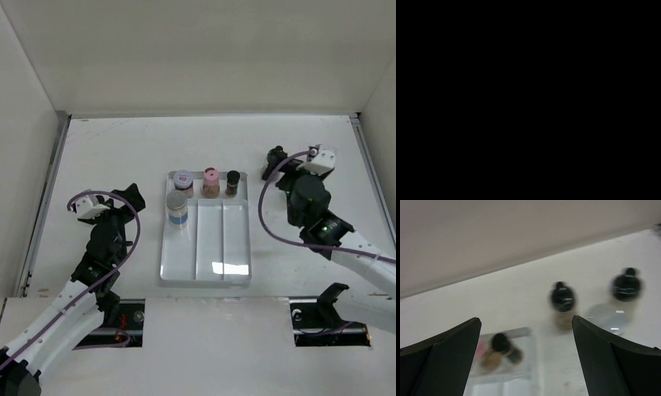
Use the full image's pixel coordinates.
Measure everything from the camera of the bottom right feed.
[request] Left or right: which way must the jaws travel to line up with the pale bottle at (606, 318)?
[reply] right
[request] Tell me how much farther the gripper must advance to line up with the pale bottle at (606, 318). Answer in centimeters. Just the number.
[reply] 5.3
